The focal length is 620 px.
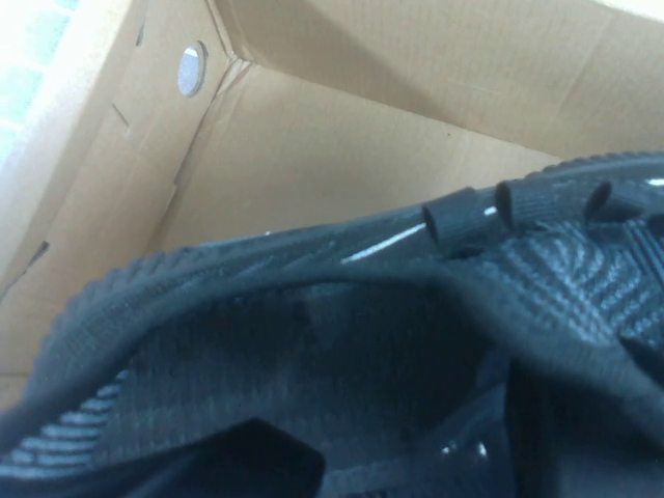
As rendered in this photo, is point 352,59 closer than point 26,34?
Yes

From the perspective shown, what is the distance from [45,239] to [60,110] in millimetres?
53

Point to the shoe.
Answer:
[312,354]

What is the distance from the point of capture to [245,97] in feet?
1.200

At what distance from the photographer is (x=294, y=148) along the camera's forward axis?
1.168 ft

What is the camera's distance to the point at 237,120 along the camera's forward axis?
0.363m

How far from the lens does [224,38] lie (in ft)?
1.143

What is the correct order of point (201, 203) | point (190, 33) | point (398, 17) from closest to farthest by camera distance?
point (398, 17) → point (190, 33) → point (201, 203)

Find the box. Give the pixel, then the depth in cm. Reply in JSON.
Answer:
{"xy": [342, 156], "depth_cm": 35.2}

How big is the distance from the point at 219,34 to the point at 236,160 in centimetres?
6.8

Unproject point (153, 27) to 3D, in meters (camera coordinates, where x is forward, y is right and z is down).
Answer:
(0.279, -0.076, -0.102)

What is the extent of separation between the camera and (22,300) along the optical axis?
0.259 metres

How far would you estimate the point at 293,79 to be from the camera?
365 millimetres

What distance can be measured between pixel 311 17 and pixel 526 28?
103 mm

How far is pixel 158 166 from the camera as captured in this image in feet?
1.088

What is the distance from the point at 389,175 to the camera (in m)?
0.346

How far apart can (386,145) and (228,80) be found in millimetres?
101

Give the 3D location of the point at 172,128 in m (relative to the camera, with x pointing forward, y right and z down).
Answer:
(0.332, -0.080, -0.068)
